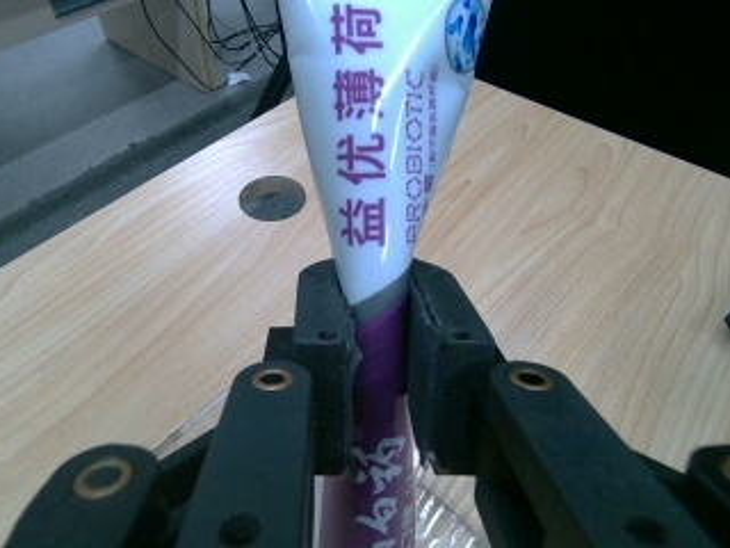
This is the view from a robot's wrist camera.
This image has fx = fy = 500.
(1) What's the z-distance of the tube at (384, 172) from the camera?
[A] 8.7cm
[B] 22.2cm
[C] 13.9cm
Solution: [A] 8.7cm
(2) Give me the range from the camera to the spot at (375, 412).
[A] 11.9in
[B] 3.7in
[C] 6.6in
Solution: [B] 3.7in
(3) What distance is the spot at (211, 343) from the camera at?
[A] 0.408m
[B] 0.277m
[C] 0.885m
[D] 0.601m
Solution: [B] 0.277m
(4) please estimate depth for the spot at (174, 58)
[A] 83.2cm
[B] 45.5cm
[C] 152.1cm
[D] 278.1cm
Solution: [C] 152.1cm
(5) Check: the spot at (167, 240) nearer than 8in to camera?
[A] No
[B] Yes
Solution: [A] No
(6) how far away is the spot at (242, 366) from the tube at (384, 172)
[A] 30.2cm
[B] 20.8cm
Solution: [B] 20.8cm
